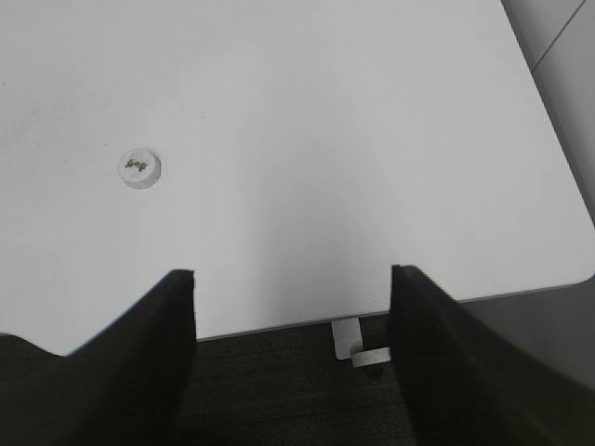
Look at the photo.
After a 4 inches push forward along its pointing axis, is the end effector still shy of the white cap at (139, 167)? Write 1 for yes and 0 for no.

1

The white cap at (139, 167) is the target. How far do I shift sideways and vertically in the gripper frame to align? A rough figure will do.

You'd move 0.12 metres left and 0.05 metres down.

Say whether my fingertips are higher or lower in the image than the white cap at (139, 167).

The fingertips are lower in the image.

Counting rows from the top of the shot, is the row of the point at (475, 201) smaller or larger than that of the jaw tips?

The row number is smaller for the point at (475, 201).

